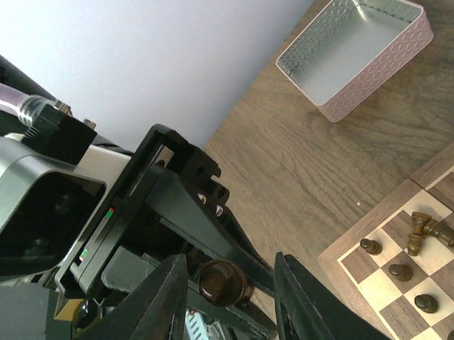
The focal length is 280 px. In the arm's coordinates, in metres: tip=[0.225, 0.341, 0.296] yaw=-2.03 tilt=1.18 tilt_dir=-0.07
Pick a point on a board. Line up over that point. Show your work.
Board: at (381, 299)
Spot straight below the gripper: (421, 324)
Error right in the picture: about -0.026 m
Error up in the picture: about 0.024 m
Picture right, in the arm's axes = (cos(yaw), sin(yaw)) = (cos(-2.03), sin(-2.03)) = (-0.443, -0.896)
Picture up, in the arm's axes = (-sin(yaw), cos(yaw)) = (0.896, -0.443)
Move = error right * picture right + error up * picture up = -0.026 * (-0.443, -0.896) + 0.024 * (0.896, -0.443) = (0.033, 0.013) m
Goal = tip + move = (0.225, 0.341) + (0.033, 0.013) = (0.258, 0.354) m
Length of the move = sqrt(0.033^2 + 0.013^2) = 0.035 m
Lined up before moving (within 0.02 m)? 0.035 >= 0.02, so no
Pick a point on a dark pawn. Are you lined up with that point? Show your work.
Dark pawn: at (426, 302)
Spot straight below the gripper: (421, 324)
Error right in the picture: about 0.016 m
Error up in the picture: about 0.013 m
Picture right, in the arm's axes = (cos(yaw), sin(yaw)) = (cos(-2.03), sin(-2.03)) = (-0.443, -0.896)
Picture up, in the arm's axes = (-sin(yaw), cos(yaw)) = (0.896, -0.443)
Move = error right * picture right + error up * picture up = 0.016 * (-0.443, -0.896) + 0.013 * (0.896, -0.443) = (0.005, -0.020) m
Goal = tip + move = (0.225, 0.341) + (0.005, -0.020) = (0.230, 0.321) m
Length of the move = sqrt(0.005^2 + (-0.020)^2) = 0.021 m
Lined up (within 0.02 m)? 0.021 >= 0.02, so no
